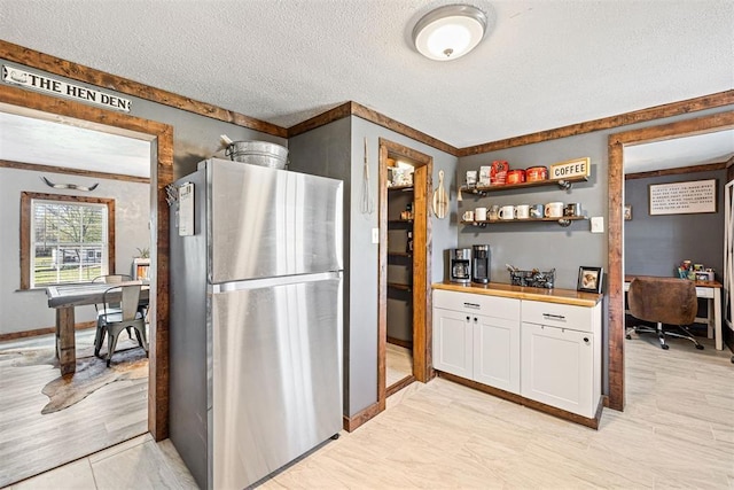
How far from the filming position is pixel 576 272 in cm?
276

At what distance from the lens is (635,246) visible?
4852mm

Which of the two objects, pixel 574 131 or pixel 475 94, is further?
pixel 574 131

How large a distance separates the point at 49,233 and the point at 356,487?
553 cm

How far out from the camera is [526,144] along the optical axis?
299 centimetres

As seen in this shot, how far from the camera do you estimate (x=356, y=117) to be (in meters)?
2.30

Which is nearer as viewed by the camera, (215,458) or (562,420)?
(215,458)

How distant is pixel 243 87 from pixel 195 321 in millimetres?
1470

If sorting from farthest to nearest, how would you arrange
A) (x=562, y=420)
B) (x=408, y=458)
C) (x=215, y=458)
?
(x=562, y=420)
(x=408, y=458)
(x=215, y=458)

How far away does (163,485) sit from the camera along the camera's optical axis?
174 centimetres

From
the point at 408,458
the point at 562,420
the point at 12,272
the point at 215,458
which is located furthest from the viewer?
the point at 12,272

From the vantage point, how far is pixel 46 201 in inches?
177

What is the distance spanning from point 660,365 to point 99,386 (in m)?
5.56

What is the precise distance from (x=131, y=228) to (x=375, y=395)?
4.92 meters

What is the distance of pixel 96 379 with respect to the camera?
304 cm

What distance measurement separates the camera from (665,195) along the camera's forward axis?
4.59m

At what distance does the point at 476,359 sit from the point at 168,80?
3084mm

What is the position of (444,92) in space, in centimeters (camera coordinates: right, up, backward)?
(51, 101, -213)

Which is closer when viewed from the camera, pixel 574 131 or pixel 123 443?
pixel 123 443

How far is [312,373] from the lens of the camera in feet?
6.52

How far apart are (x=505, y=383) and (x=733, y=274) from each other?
3.32 meters

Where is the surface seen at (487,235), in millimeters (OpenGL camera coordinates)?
(1243, 94, -3293)

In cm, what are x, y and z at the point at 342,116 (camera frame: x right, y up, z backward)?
(-18, 93, -233)
